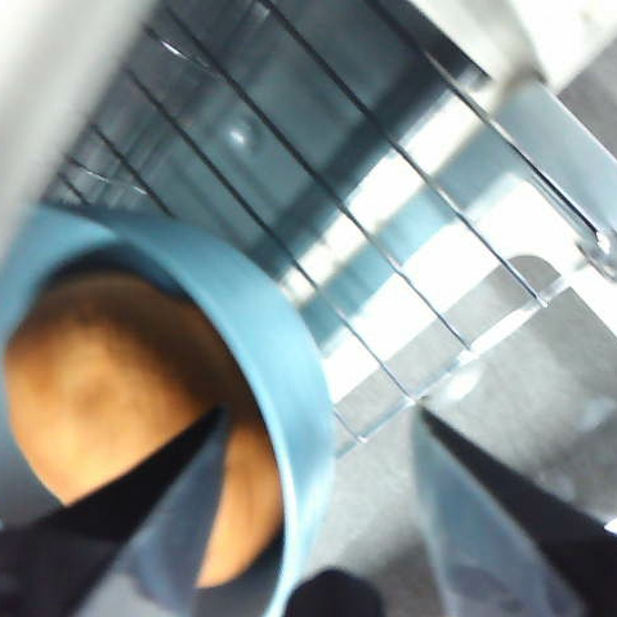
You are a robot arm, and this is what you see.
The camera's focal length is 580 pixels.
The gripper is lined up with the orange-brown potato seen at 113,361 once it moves 2.0 inches to the left and 0.4 inches up.
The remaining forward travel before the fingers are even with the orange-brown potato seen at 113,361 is 0.3 inches.
